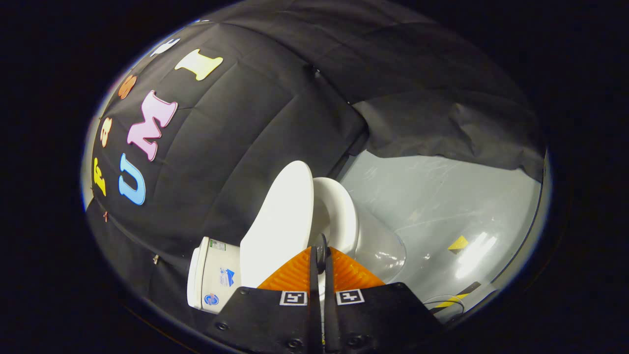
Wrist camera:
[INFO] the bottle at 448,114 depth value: No bottle in this image
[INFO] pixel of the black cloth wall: 275,127
